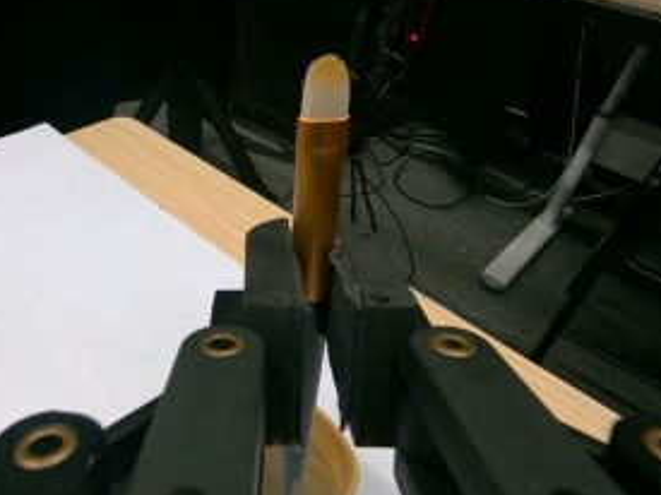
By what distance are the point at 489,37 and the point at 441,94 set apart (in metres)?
0.270

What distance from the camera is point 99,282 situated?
38.3 cm

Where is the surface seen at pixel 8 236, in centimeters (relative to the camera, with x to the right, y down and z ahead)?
(-26.6, -0.9, 40.1)

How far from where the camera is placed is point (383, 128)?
1978mm

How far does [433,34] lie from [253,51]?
749mm

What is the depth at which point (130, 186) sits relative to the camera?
1.569ft

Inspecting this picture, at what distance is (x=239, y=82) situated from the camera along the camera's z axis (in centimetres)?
155.1

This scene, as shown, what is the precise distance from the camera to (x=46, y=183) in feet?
1.506

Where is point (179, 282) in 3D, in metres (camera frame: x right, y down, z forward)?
(-0.118, 0.027, 0.397)

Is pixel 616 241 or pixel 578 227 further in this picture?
pixel 578 227

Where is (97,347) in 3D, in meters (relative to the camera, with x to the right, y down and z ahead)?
(-0.159, 0.068, 0.340)

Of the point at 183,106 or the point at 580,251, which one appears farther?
the point at 580,251

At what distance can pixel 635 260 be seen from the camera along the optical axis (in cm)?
94.7

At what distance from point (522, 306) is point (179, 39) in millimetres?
1145

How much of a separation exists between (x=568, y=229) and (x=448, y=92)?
0.680 meters

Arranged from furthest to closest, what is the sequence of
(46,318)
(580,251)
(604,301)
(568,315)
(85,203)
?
(580,251), (604,301), (568,315), (85,203), (46,318)

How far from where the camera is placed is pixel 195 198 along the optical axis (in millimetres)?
510

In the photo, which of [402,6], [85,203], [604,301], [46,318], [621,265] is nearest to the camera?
[46,318]

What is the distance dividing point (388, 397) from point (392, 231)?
1519 mm

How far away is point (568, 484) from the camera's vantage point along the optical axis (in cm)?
5.0

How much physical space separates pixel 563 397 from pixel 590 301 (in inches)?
46.83

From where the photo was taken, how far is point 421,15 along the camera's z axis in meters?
1.870

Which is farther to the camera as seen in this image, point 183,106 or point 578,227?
point 578,227
